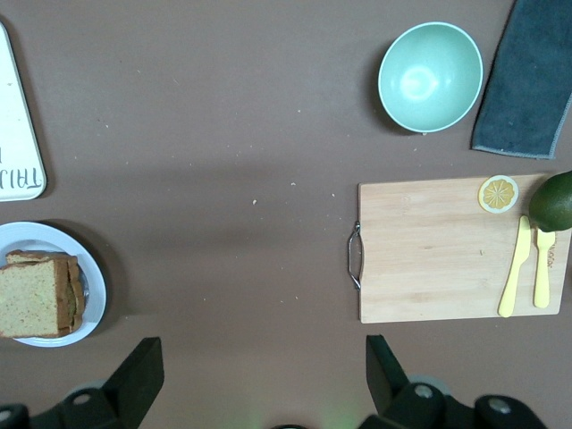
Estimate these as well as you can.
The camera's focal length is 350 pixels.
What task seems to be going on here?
Preparing food, perhaps avocado and bread

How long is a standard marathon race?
A standard marathon is about 42.2 kilometres, or 26.2 miles, long.

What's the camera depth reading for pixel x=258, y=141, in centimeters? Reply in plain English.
About 51.9 centimeters from the camera.

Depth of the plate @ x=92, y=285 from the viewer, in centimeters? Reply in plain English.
I'd estimate 55.4 centimeters.

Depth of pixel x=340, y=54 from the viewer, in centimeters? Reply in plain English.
Its depth is about 48.6 centimeters.

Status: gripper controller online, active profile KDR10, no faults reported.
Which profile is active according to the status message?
KDR10

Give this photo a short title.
Robot Arms at a Kitchen Table

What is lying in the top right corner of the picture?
A dark blue-grey cloth

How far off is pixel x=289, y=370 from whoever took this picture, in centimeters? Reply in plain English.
The depth is 62.2 centimeters.

